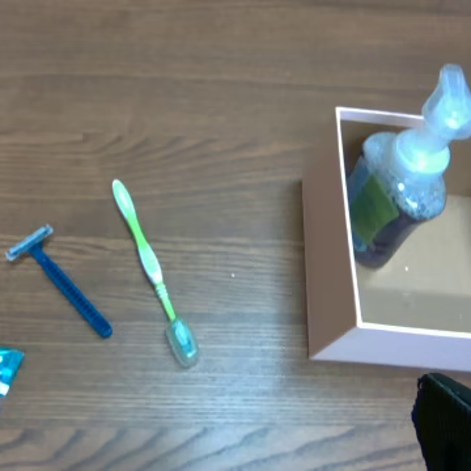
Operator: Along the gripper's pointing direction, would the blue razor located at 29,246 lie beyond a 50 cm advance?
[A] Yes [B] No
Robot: B
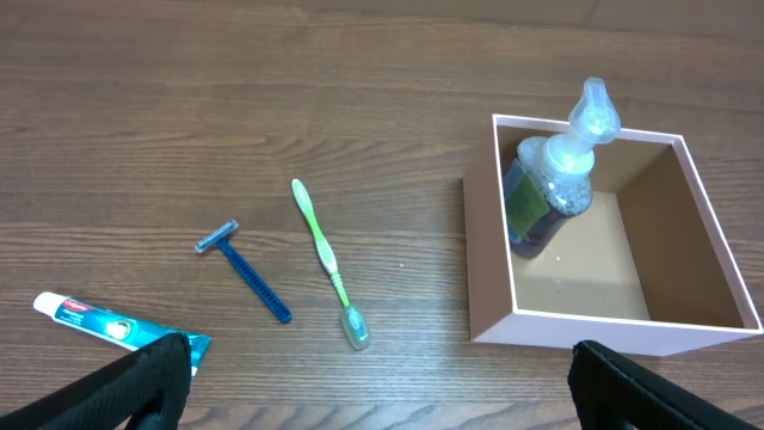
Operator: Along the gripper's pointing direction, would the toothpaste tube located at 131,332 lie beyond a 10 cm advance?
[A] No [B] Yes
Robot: B
